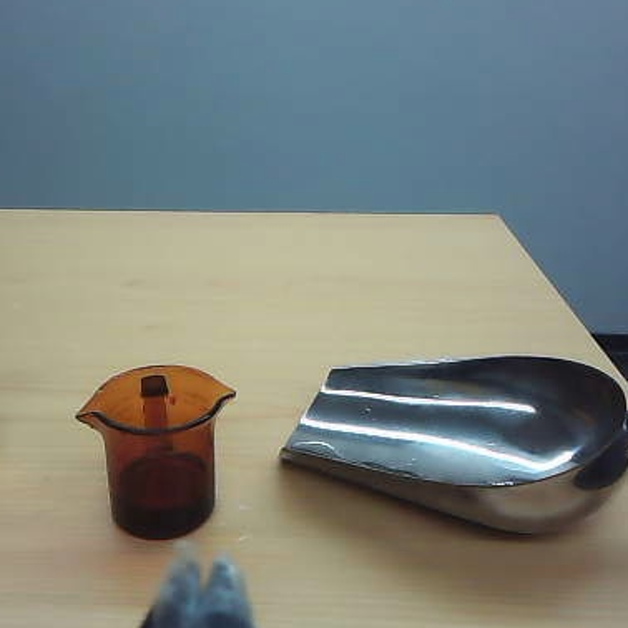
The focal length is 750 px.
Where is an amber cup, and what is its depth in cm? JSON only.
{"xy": [158, 454], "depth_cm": 32.8}
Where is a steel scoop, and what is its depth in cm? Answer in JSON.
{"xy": [466, 437], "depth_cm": 38.5}
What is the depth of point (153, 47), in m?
1.688
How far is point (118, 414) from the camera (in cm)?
34.4
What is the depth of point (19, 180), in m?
1.793
